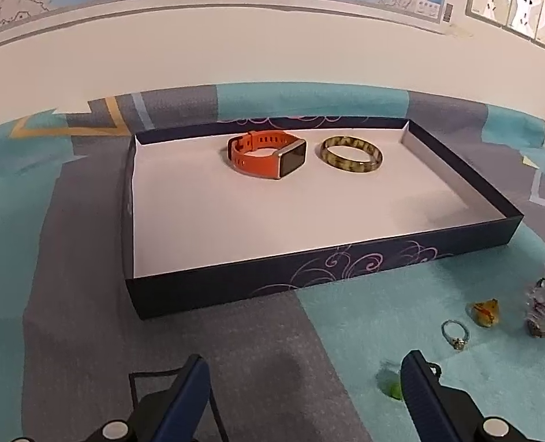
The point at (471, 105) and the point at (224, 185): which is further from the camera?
the point at (471, 105)
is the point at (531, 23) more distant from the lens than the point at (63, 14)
yes
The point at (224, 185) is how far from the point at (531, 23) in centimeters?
56.8 centimeters
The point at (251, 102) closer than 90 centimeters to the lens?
yes
